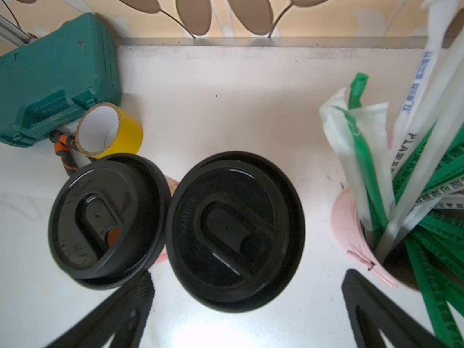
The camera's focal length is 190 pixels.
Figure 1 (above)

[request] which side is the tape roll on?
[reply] left
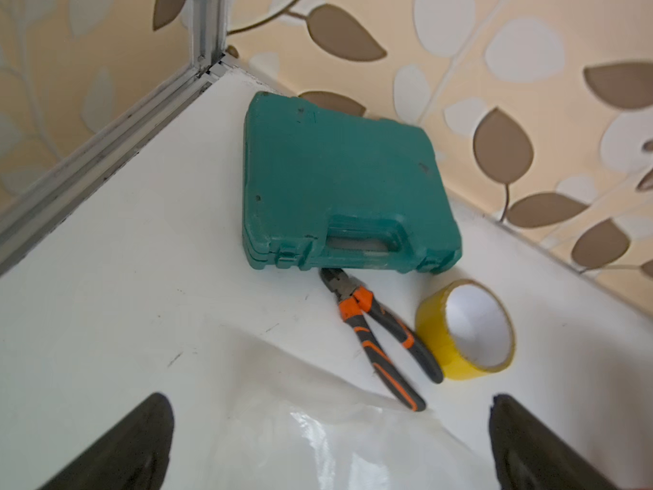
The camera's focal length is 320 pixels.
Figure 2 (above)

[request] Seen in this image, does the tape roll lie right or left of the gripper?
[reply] right
